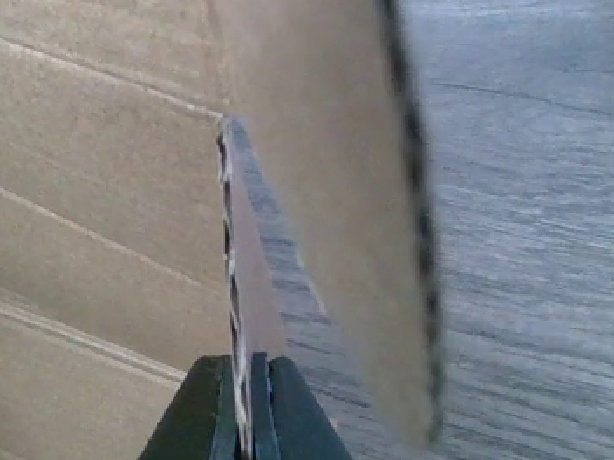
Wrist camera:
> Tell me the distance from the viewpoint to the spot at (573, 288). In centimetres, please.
22.6
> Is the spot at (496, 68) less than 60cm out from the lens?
yes
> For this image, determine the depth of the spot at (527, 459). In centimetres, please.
19.9
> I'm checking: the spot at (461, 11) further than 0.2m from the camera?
yes
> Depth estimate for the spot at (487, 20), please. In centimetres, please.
30.8
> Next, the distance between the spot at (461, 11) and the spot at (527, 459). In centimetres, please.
20.1
